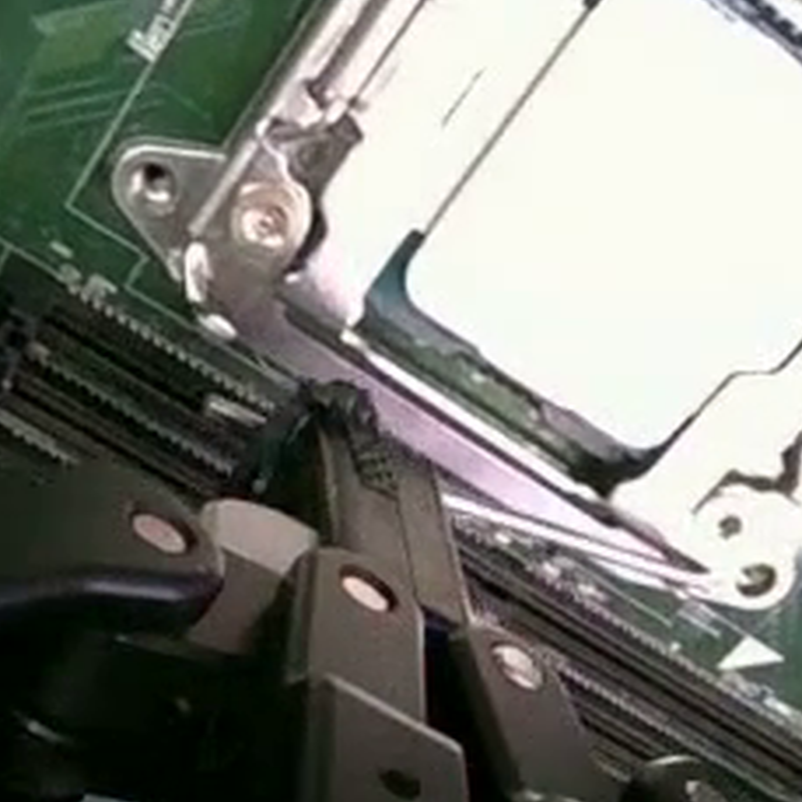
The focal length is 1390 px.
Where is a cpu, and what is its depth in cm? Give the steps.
Pixel: (656, 197)
Edges: (533, 395), (787, 52)
Size in the image = sqrt((787 - 533)^2 + (395 - 52)^2) = 427 px
True size: about 4.5 cm
Depth = focal length * true size / size in the image = 1390 * 4.5 / 427 = 14.6 cm
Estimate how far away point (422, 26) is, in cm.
14.6
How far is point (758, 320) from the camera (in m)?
0.16
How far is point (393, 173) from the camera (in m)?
0.15
